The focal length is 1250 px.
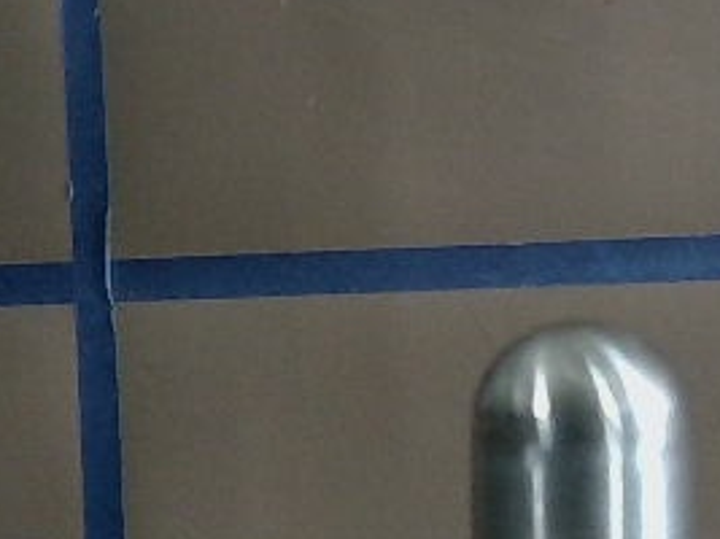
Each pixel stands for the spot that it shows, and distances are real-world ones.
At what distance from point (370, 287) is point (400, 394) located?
0.082ft

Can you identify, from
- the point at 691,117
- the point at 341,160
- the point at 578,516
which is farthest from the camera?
the point at 341,160

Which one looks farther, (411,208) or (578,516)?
(411,208)

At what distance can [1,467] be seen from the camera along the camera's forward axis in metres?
0.309

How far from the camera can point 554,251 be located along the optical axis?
0.895 feet

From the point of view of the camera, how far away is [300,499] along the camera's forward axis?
0.950 feet

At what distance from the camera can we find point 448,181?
0.278 m

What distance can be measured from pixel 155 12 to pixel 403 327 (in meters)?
0.093

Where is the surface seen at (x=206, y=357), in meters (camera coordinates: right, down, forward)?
(-0.035, 0.020, 0.295)

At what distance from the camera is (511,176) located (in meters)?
0.275

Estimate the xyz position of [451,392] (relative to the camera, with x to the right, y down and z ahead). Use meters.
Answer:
(0.020, 0.027, 0.279)

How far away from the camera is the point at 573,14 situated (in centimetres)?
27.0

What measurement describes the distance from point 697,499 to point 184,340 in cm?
12.1

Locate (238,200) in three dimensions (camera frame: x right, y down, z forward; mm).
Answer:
(-27, -16, 291)

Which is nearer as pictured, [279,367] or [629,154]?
[629,154]

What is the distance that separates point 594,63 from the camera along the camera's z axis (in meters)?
0.269

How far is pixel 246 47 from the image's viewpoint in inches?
11.41

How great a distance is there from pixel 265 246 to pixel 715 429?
4.26 inches

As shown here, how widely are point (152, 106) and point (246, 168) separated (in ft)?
0.089

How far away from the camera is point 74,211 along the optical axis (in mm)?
302

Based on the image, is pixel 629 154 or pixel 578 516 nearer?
pixel 578 516

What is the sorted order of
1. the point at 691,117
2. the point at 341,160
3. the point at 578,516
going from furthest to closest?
the point at 341,160, the point at 691,117, the point at 578,516

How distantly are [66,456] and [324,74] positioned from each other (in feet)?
0.355
